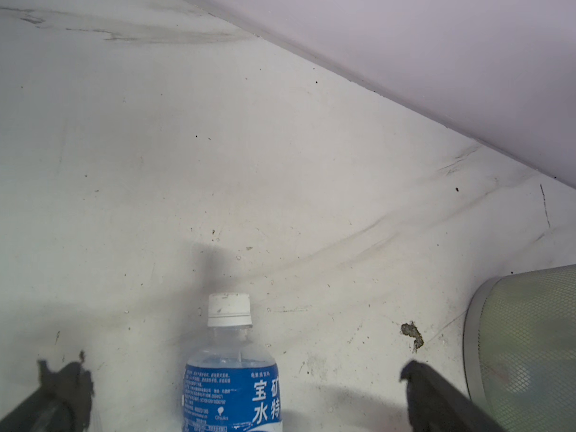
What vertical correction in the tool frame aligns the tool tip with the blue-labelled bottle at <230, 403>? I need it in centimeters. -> down by 9.4
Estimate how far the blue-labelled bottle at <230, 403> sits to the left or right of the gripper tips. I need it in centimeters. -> left by 1.2
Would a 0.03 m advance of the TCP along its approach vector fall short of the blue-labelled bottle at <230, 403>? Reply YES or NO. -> YES
